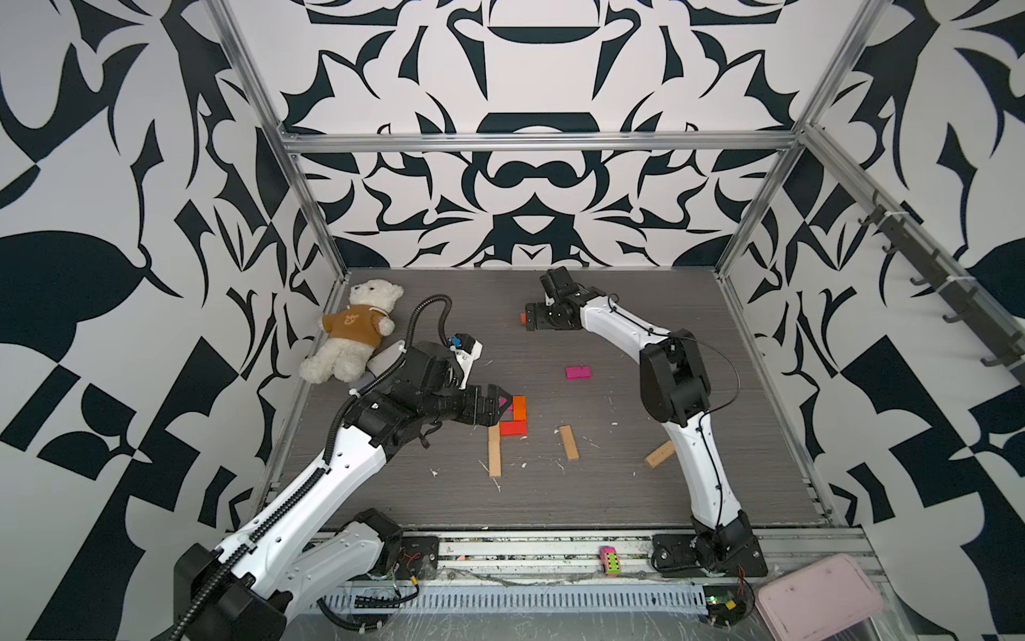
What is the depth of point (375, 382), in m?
0.581
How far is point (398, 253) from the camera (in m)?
1.231
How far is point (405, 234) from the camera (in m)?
1.180
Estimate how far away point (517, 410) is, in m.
0.932
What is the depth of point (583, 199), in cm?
109.5
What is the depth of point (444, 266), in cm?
126.4
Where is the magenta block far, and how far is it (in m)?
(572, 372), 1.000 m
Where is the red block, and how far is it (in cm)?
(517, 428), 91.3 cm
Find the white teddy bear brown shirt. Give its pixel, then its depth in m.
(354, 331), 0.996 m
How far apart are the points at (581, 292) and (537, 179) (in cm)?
39.1
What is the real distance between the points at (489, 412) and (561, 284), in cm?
32.4
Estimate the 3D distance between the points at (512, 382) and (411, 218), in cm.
53.6
